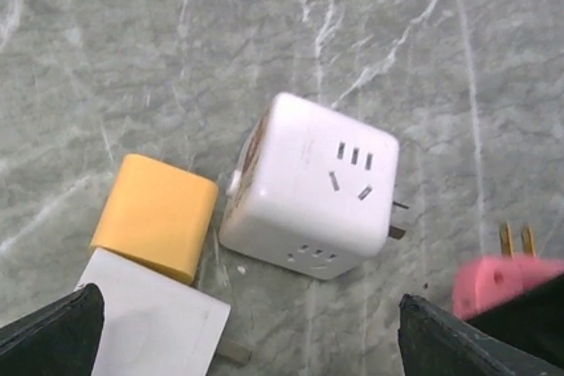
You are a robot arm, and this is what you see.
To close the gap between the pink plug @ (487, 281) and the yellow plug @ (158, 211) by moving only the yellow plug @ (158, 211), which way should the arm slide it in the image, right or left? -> Right
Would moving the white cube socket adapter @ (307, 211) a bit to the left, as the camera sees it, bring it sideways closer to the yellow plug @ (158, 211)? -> Yes
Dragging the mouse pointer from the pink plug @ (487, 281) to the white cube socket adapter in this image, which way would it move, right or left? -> Left
